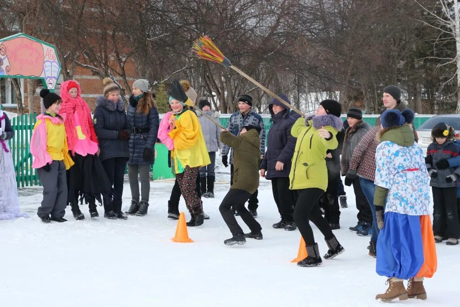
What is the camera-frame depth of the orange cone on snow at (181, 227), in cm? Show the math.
Edges: (181, 212), (191, 242)
True span across the view ~ 37.8 cm
Span in pixels = sqrt((191 - 181)**2 + (242 - 212)**2) = 32 px
Focal length ~ 1040 px
Distance from the camera = focal length * true span / span in pixels = 1040 * 37.8 / 32 = 1228.5 cm
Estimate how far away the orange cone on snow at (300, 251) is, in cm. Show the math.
Edges: (302, 237), (292, 262)
True span across the view ~ 28.0 cm
Span in pixels = sqrt((302 - 292)**2 + (262 - 237)**2) = 27 px
Distance from the camera = focal length * true span / span in pixels = 1040 * 28.0 / 27 = 1078.5 cm
